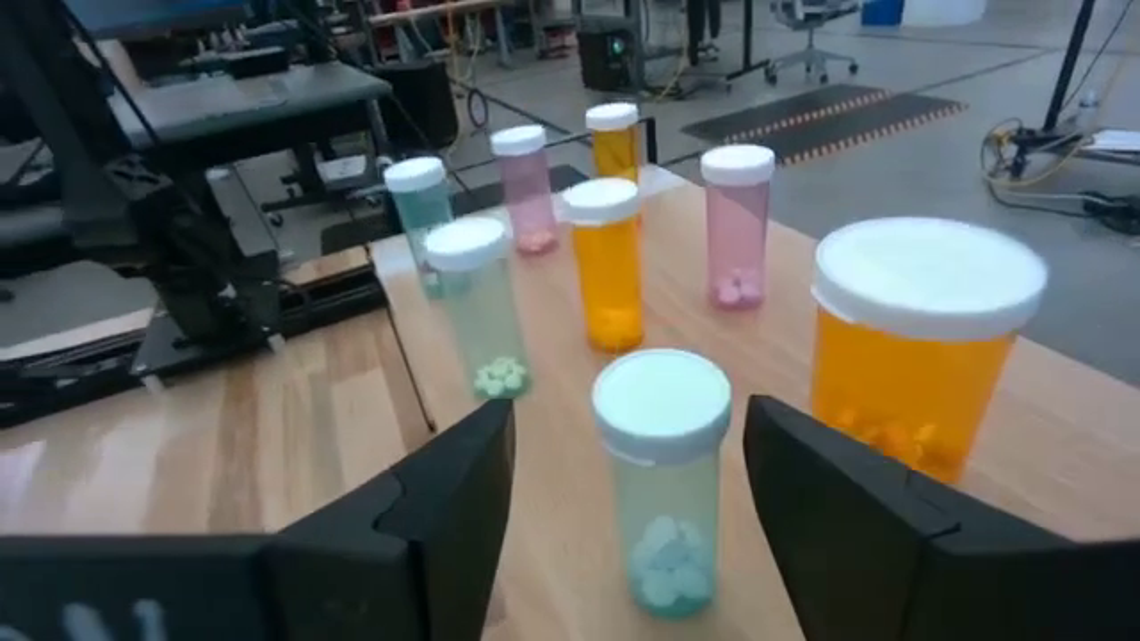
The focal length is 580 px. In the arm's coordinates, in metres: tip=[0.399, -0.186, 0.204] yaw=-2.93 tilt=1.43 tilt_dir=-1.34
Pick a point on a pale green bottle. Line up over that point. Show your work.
Pale green bottle: at (663, 479)
Going straight down, the gripper lands at: (633, 420)
Gap right in the picture ≈ 0.004 m
Gap up in the picture ≈ -0.010 m
Picture right, in the arm's axes = (cos(yaw), sin(yaw)) = (cos(-2.93), sin(-2.93)) = (-0.978, -0.210)
Picture up, in the arm's axes = (-sin(yaw), cos(yaw)) = (0.210, -0.978)
Move = gap right × picture right + gap up × picture up = 0.004 × (-0.978, -0.210) + (-0.010) × (0.210, -0.978) = (-0.006, 0.009) m
Goal = tip + move = (0.399, -0.186) + (-0.006, 0.009) = (0.393, -0.177) m
Length of the move = √((-0.006)² + 0.009²) = 0.011 m
Lined up before the move (within 0.02 m)? 0.011 < 0.02, so yes
